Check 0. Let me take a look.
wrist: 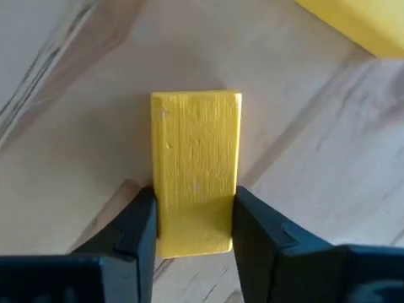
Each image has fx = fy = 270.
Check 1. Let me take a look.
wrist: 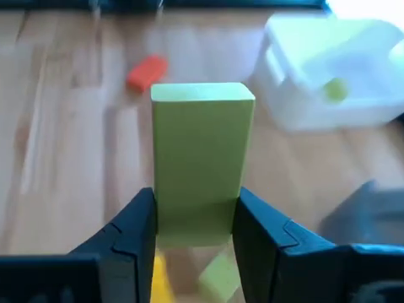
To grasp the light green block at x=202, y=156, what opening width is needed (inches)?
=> My estimate is 1.1 inches.
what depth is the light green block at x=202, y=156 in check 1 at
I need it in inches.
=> 3.3 inches.
